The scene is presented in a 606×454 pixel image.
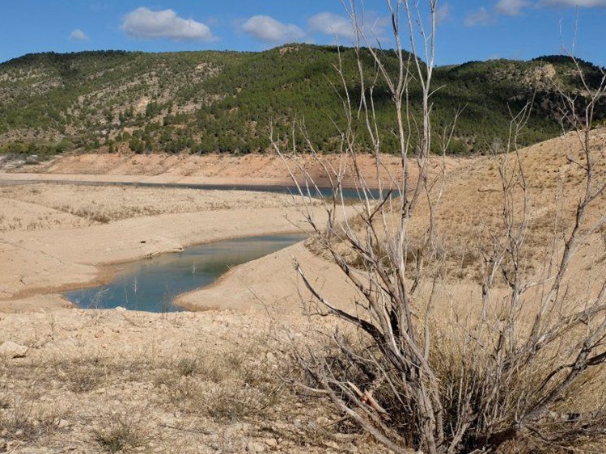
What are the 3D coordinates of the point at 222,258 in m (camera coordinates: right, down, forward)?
(-2.84, 1.10, 22.82)

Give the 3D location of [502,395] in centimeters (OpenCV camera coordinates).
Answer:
(113, 96, 366)

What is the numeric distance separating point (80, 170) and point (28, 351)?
61.3m

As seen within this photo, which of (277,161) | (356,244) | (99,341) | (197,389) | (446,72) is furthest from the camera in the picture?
(446,72)

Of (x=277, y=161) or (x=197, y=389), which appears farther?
(x=277, y=161)

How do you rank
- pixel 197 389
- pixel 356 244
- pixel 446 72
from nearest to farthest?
pixel 356 244 < pixel 197 389 < pixel 446 72

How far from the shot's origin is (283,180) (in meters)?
57.7

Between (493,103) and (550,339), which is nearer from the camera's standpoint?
(550,339)

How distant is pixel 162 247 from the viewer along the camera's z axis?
23997 mm

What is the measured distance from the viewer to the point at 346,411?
3.49 m

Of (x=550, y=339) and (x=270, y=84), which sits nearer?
(x=550, y=339)

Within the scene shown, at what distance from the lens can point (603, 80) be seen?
3.31 meters

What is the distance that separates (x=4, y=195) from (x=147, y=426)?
35806mm

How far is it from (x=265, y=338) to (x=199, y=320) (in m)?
2.00

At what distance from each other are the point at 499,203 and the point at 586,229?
4938 mm

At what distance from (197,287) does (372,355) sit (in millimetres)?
13377

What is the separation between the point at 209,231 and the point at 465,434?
25434 mm

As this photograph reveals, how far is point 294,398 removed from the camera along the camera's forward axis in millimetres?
4599

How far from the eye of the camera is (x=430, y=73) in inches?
123

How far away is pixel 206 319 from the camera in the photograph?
907 centimetres

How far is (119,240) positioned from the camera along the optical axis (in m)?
24.0

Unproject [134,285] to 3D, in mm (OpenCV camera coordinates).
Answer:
(-4461, 1557, 17227)

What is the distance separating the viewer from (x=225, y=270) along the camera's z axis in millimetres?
20129
